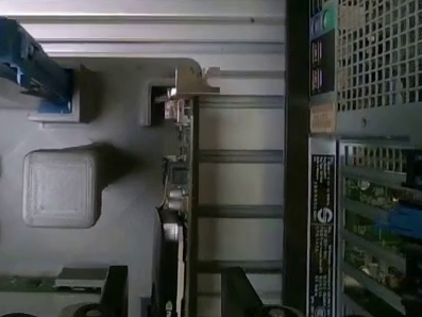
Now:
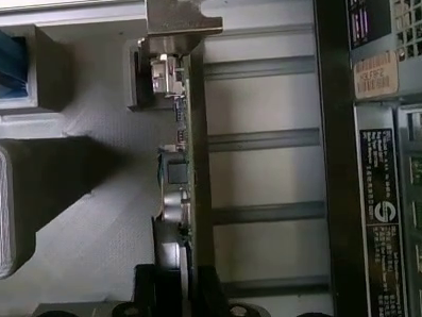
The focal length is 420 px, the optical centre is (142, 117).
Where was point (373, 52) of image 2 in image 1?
[323, 101]
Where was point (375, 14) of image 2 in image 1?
[327, 74]
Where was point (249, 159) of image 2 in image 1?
[229, 169]
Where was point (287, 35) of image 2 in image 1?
[265, 78]
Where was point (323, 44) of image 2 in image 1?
[290, 89]
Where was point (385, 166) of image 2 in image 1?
[327, 182]
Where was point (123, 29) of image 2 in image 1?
[141, 64]
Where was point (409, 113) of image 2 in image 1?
[346, 145]
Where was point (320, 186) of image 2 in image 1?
[280, 194]
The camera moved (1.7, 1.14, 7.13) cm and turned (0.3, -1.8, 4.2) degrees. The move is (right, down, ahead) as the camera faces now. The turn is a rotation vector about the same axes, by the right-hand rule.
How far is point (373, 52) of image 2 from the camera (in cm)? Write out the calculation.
Match in image 1: (323, 101)
Lens distortion: small
Corrected for the turn = (323, 101) rotated by (-0.3, 1.8, -4.2) degrees = (337, 89)
Parallax in y = 89 - 52 = 37 px
Pixels from centre = 89 - 117 = -28 px
Depth = (focal length · move down - pixels from centre · move ahead) / parallax = (420 · 1.14 - (-28) · 7.13) / 37 = (478.8 - (-199.64)) / 37 = 678.44 / 37 = 18.3 cm
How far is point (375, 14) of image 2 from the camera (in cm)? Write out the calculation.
Match in image 1: (327, 74)
Lens distortion: small
Corrected for the turn = (327, 74) rotated by (-0.3, 1.8, -4.2) degrees = (339, 62)
Parallax in y = 62 - 14 = 48 px
Pixels from centre = 62 - 117 = -55 px
Depth = (focal length · move down - pixels from centre · move ahead) / parallax = (420 · 1.14 - (-55) · 7.13) / 48 = (478.8 - (-392.15)) / 48 = 870.95 / 48 = 18.1 cm
